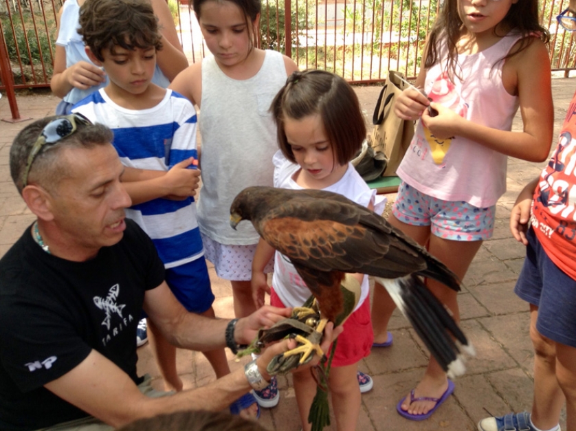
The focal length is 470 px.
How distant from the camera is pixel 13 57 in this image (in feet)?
38.8

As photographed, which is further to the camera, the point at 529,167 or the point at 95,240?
the point at 529,167

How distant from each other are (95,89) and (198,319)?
1.50 m

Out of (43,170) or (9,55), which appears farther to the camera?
(9,55)

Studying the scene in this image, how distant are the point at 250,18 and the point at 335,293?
1.56m

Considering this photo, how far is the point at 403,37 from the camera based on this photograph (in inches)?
519

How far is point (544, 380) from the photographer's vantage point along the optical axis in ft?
7.87

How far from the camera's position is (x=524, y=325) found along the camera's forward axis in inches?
144

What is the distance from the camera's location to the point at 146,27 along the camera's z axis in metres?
2.24

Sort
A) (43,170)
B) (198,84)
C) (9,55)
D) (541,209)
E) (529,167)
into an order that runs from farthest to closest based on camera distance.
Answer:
(9,55) > (529,167) > (198,84) > (541,209) > (43,170)

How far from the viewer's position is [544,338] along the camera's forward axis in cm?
231

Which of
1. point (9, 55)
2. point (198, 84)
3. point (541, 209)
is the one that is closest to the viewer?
point (541, 209)

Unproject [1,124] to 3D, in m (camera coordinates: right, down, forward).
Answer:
(-5.10, -1.62, 8.34)

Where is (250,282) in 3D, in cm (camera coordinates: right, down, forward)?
(-24, 43, 299)

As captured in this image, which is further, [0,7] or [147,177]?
[0,7]

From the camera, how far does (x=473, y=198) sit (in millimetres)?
2471

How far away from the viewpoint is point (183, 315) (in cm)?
240

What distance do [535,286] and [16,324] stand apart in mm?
2312

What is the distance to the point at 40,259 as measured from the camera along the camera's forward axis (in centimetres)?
187

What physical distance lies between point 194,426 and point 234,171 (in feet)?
5.84

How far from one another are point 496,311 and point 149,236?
2873 millimetres

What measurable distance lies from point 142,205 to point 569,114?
2.11 m

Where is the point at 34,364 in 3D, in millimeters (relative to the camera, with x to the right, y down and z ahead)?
(-926, 545, 1712)
